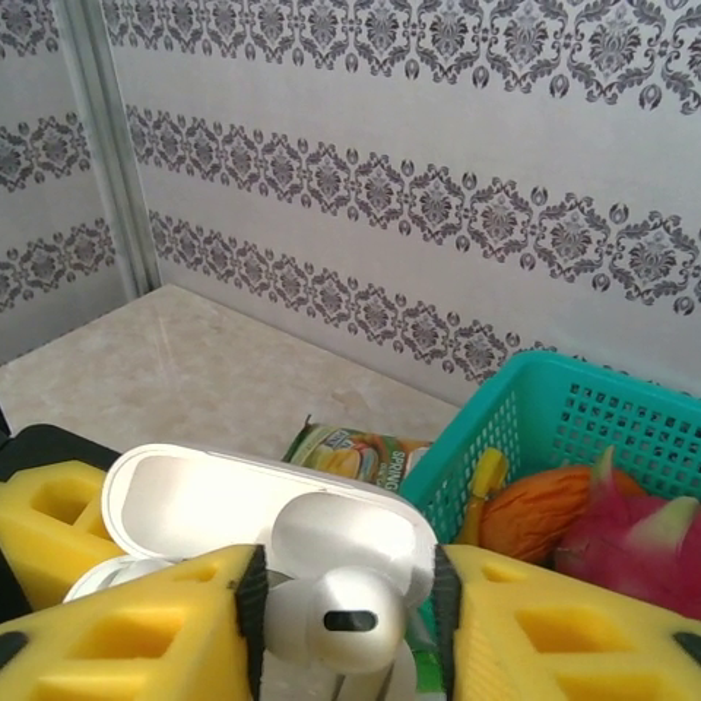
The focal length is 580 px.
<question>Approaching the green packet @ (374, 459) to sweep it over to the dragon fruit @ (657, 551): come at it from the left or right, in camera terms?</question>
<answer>left</answer>
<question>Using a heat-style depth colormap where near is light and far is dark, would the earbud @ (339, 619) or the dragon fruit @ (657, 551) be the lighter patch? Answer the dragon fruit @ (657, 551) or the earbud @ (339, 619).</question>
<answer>the earbud</answer>
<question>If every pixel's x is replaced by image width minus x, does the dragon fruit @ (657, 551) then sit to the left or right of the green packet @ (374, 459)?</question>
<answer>left</answer>
